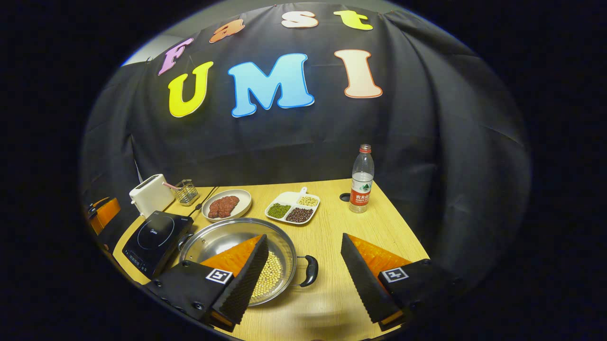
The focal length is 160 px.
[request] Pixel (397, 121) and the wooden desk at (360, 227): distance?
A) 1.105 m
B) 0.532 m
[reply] B
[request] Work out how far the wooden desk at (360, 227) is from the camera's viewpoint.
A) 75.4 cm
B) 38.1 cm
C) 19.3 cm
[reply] B
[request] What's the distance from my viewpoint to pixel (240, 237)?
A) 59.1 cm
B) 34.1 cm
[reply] B
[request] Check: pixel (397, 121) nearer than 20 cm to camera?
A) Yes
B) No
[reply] B
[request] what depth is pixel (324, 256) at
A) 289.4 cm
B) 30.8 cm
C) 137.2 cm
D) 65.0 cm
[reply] B
